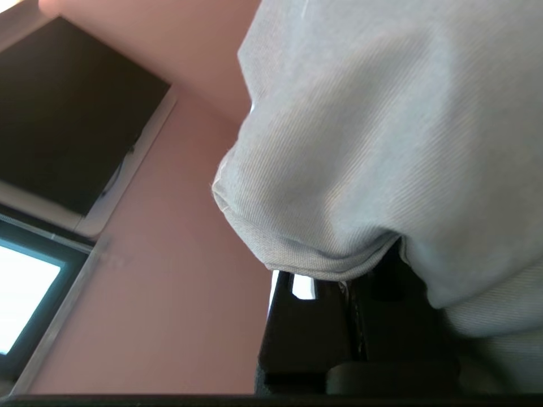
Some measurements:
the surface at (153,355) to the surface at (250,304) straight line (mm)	571
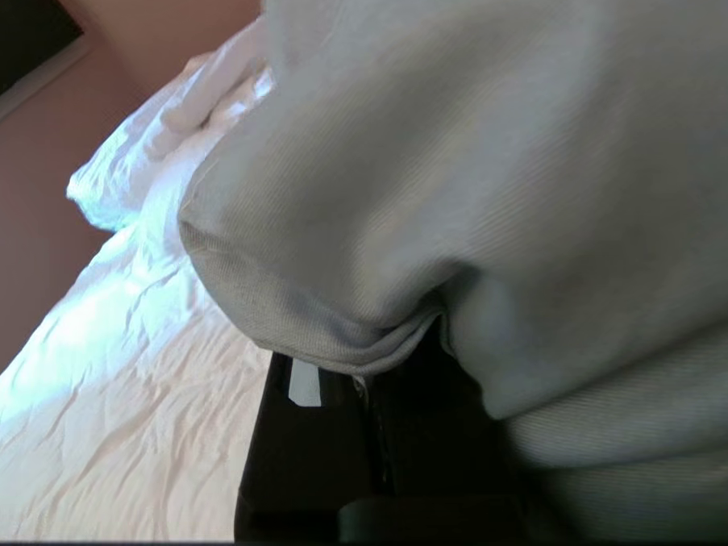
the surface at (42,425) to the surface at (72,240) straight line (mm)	1674
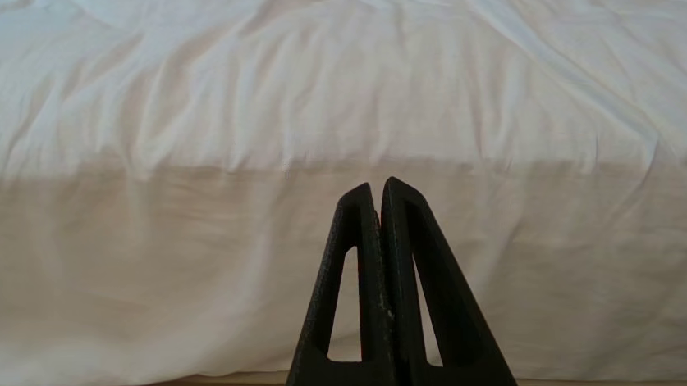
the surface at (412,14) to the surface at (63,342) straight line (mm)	410
